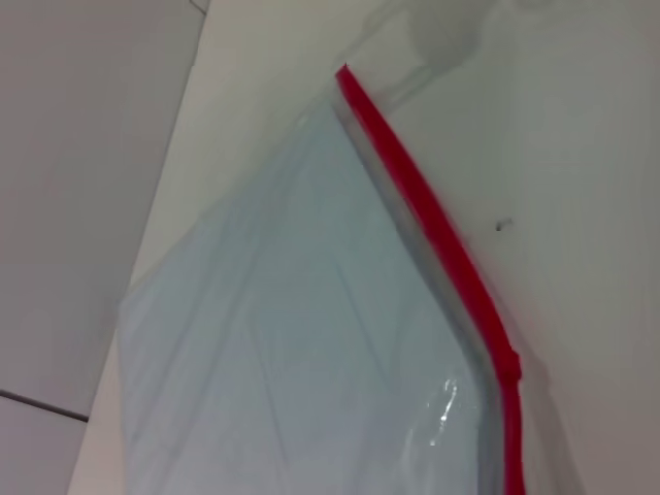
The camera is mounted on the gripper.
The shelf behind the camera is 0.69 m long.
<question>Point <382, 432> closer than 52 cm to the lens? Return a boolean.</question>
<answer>true</answer>
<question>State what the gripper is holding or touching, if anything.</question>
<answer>Nothing visible</answer>
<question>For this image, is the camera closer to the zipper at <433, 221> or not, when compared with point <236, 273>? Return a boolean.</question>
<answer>true</answer>
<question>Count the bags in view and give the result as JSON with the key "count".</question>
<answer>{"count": 1}</answer>
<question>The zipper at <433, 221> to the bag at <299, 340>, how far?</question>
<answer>8.7 cm</answer>
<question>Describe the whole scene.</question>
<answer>A pale, shiny plastic bag with a red strip along one edge lies on a light-coloured, smooth surface. Grey panels with dark seams run along the left side. There are faint smudges and a small dark speck on the surface.</answer>
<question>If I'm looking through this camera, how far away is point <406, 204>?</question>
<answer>29.5 cm</answer>
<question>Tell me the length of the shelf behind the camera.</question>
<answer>The shelf behind the camera is 0.69 m long.</answer>
